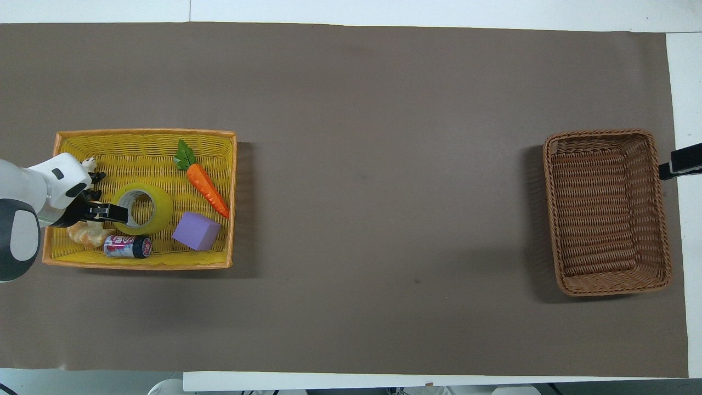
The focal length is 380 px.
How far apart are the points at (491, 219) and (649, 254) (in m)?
0.337
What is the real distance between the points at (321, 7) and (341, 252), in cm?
57.7
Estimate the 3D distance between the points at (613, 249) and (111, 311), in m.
1.109
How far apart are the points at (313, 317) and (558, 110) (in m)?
0.736
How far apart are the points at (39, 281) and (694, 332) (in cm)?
145.3
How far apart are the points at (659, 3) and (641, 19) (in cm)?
6.0
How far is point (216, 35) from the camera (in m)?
0.880
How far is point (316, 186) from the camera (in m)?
0.853
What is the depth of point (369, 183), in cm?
85.0
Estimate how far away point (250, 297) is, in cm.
83.7
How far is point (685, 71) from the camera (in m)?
0.882
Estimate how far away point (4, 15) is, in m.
0.891
